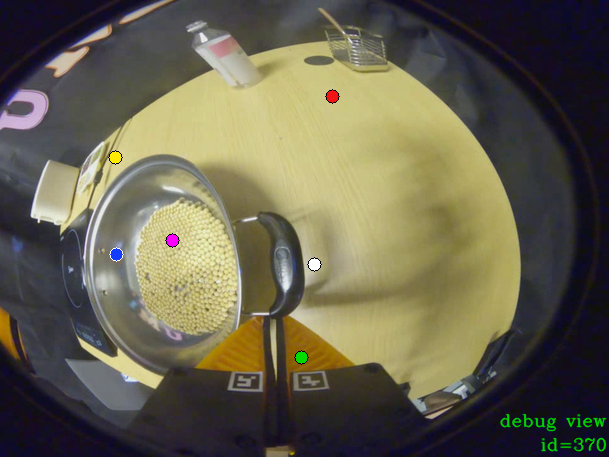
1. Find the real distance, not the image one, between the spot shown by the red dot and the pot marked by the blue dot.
About 40.6 centimetres.
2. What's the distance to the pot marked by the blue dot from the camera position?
The depth is 20.1 centimetres.
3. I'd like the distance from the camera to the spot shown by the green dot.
About 8.4 centimetres.
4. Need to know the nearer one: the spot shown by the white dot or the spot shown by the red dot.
Looks like the spot shown by the white dot.
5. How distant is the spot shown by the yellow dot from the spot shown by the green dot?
~55.2 centimetres
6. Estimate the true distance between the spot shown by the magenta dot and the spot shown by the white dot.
Around 17.1 centimetres.
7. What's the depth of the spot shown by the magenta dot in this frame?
It's about 21.0 centimetres away.
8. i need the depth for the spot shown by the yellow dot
29.2 centimetres.
